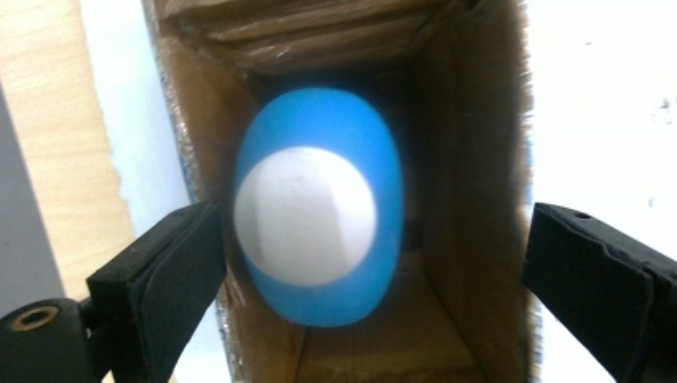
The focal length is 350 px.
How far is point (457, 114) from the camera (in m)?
0.146
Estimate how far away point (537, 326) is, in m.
0.105
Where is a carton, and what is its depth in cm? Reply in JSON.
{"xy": [427, 55], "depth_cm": 18.2}
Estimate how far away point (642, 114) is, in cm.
26.4
